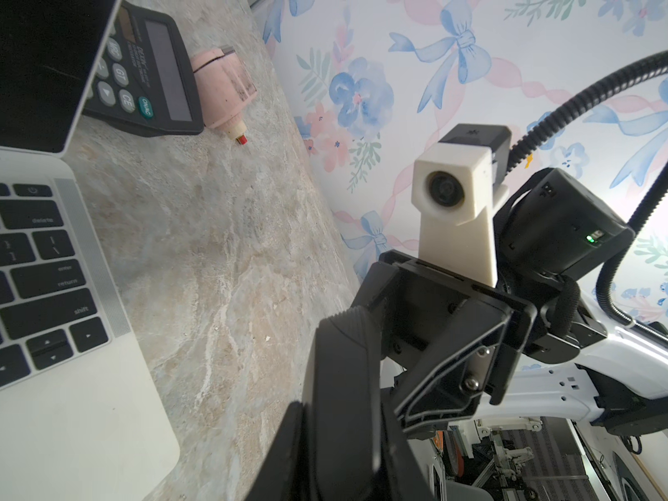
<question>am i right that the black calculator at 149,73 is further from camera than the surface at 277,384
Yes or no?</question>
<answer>No.</answer>
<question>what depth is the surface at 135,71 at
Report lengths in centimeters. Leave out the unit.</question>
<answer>25.1</answer>
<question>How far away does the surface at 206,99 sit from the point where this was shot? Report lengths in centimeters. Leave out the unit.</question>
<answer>31.9</answer>
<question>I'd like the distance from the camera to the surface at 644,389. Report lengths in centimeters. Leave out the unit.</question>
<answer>32.3</answer>
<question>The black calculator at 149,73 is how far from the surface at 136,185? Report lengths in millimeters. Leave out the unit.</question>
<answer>99</answer>
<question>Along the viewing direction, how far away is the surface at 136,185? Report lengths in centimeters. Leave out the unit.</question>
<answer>24.8</answer>
